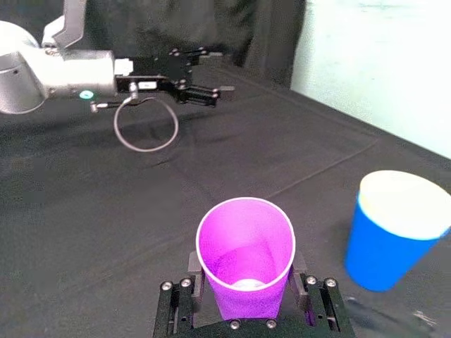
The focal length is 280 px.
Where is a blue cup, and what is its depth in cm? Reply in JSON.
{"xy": [383, 242], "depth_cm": 20.1}
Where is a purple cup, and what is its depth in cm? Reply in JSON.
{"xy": [245, 260], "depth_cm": 20.2}
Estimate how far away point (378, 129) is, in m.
0.486
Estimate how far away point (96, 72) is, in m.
0.327
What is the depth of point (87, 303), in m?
0.235
